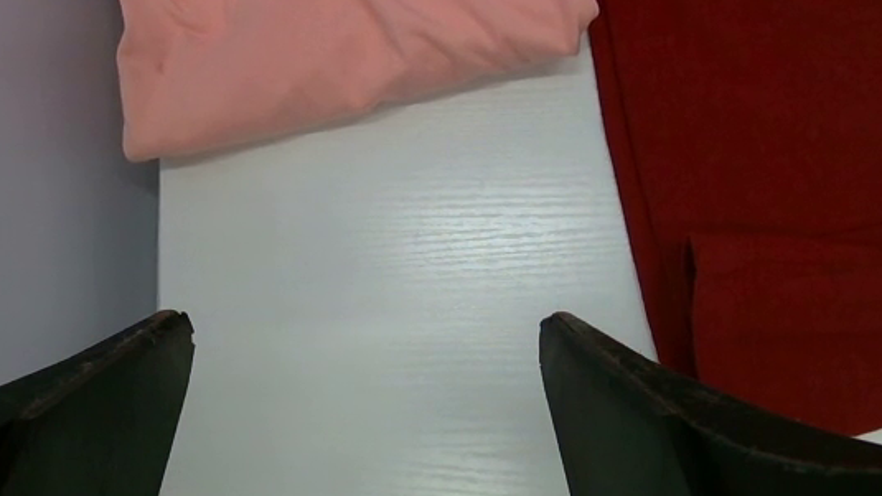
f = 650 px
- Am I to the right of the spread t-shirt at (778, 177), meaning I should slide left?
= nope
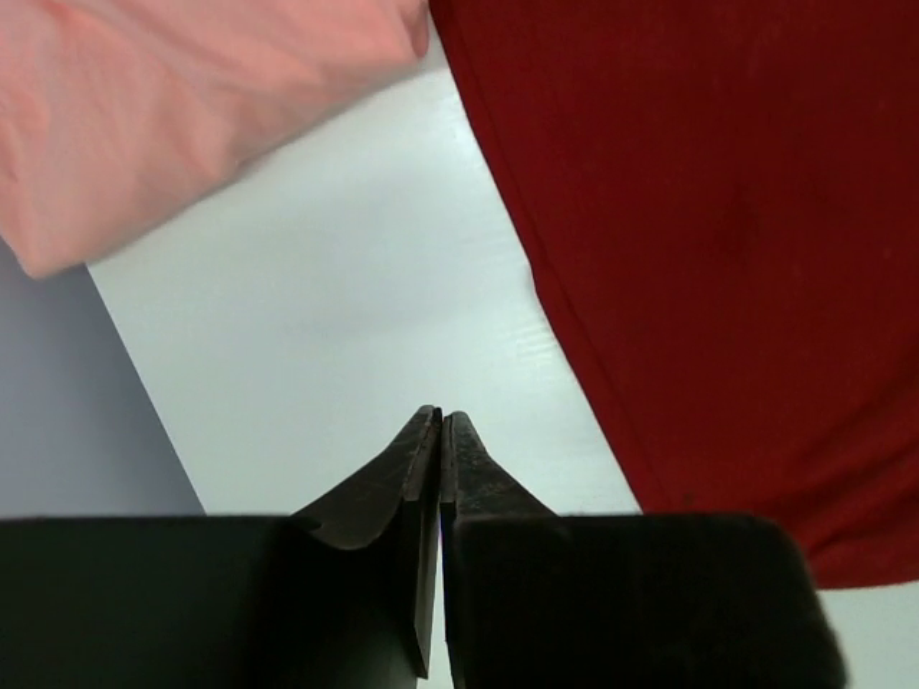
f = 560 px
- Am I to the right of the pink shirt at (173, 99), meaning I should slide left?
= yep
